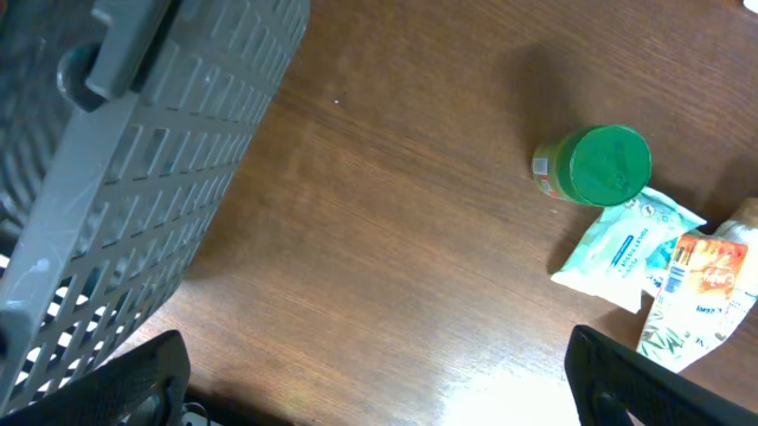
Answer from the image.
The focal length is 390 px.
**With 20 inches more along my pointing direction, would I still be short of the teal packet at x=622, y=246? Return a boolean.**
false

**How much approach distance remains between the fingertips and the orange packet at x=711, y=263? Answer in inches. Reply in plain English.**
8.6 inches or so.

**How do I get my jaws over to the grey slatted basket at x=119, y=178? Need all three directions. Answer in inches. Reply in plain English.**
About 4.3 inches left, 0.6 inches up and 3.1 inches forward.

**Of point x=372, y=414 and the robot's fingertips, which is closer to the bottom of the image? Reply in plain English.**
Point x=372, y=414 is closer to the bottom edge than the robot's fingertips.

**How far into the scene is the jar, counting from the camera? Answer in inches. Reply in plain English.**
It's about 11.9 inches away.

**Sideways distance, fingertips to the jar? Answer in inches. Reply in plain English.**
7.1 inches right.

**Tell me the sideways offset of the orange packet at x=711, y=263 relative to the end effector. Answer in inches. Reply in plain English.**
Maybe 11.8 inches right.

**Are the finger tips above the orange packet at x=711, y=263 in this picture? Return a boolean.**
False.

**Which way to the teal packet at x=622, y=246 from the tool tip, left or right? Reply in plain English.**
right

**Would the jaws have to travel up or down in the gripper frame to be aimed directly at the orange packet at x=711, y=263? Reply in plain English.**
For pointing at the orange packet at x=711, y=263, the required vertical shift in the end effector's frame is down.

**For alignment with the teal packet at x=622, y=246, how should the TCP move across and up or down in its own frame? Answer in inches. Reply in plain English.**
The sideways and vertical offset from the gripper's axis to the teal packet at x=622, y=246 is 8.9 inches right and 4.4 inches down.

